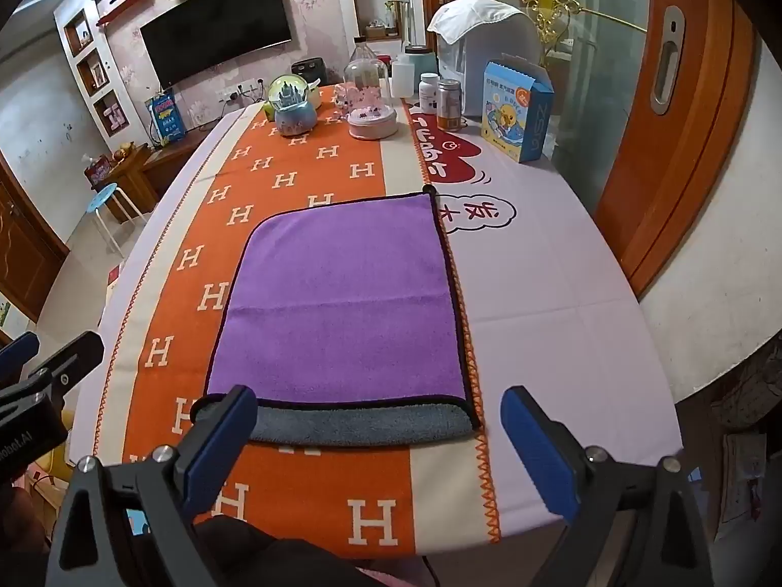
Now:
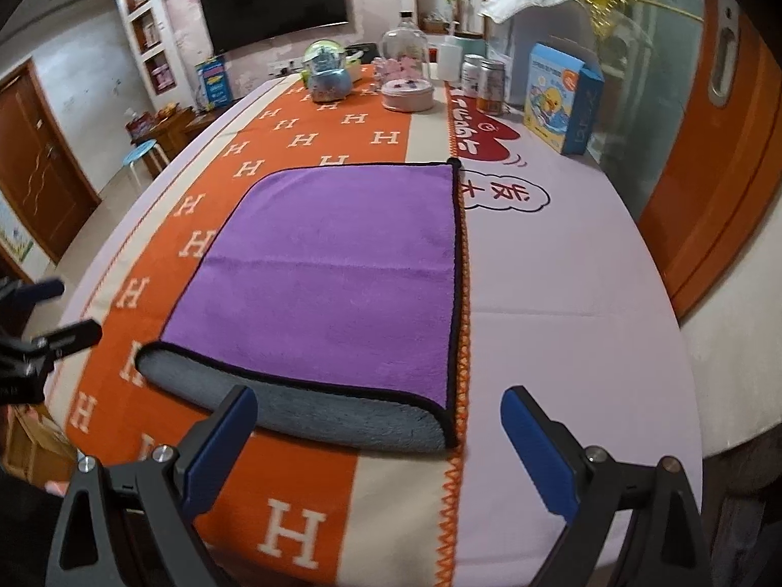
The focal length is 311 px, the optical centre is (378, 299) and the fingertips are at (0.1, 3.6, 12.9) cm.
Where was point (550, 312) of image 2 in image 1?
[531, 312]
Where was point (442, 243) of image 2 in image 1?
[435, 270]
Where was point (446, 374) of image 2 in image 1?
[461, 375]
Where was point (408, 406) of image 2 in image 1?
[440, 405]
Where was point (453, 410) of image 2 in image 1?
[472, 400]
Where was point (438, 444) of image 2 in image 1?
[467, 427]
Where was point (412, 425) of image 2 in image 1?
[446, 418]
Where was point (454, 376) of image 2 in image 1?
[466, 375]
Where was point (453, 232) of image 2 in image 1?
[443, 258]
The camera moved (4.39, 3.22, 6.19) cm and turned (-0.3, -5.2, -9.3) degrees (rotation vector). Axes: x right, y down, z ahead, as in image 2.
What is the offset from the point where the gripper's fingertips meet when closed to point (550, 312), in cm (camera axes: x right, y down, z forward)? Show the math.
Same point in image 1: (531, 312)
Lens distortion: too large to triangulate
Depth ≈ 25.3 cm
Right of the camera ≈ 15.7 cm
Down from the camera ≈ 1.2 cm
From the fingertips = (right, down, depth) - fingertips = (15.7, 1.2, 25.3) - (0.1, 3.6, 12.9) = (15.6, -2.4, 12.4) cm
Would closing now pinch that exact spot? no
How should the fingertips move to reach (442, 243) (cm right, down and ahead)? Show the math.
Same point in image 1: (435, 270)
Lens distortion: small
With the camera's turn undone = (435, 270) rotated by (0.3, 5.2, 9.3) degrees = (469, 280)
Disparity in y = 280 - 243 = 37 px
Pixels from centre = 280 - 299 = -19 px
Depth = (focal length · move down - pixels from centre · move ahead) / disparity = (311 · 3.22 - (-19) · 6.19) / 37 = (1001.42 - (-117.61)) / 37 = 1119.03 / 37 = 30.2 cm
Right of the camera ≈ 6.4 cm
Down from the camera ≈ -5.6 cm
From the fingertips = (right, down, depth) - fingertips = (6.4, -5.6, 30.2) - (0.1, 3.6, 12.9) = (6.3, -9.2, 17.3) cm
Would closing now pinch that exact spot? no
